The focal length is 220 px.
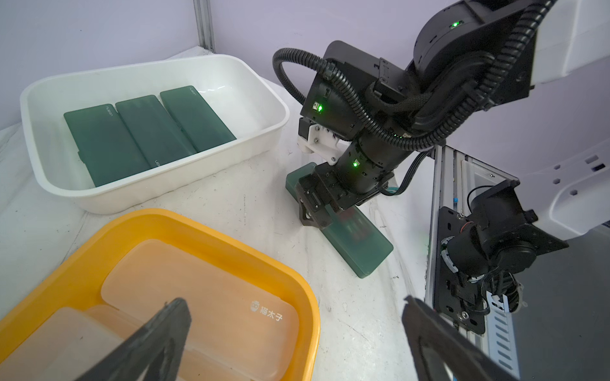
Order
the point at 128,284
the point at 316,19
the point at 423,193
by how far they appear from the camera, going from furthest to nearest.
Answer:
the point at 316,19 > the point at 423,193 > the point at 128,284

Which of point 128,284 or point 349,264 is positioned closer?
point 128,284

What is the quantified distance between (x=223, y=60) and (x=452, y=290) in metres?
0.592

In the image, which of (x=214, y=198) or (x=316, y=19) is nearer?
(x=214, y=198)

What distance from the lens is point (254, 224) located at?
0.344 meters

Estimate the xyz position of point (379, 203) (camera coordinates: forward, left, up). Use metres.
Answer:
(0.421, -0.143, -0.024)

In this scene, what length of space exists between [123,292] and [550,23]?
40.6 centimetres

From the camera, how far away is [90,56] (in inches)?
16.75

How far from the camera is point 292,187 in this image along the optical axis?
37.5 centimetres

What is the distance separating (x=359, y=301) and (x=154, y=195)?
1.102 feet

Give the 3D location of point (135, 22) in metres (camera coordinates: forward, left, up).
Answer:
(0.472, 0.378, 0.352)

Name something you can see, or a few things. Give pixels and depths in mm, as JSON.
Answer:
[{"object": "yellow tray", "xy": [230, 240], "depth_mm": 246}]

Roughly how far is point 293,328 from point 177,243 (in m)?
0.169

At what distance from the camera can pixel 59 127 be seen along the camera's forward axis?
333 millimetres

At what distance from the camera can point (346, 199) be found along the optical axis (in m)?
0.278

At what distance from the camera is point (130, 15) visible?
458mm

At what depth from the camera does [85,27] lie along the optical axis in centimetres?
40.1

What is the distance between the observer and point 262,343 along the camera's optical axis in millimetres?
234
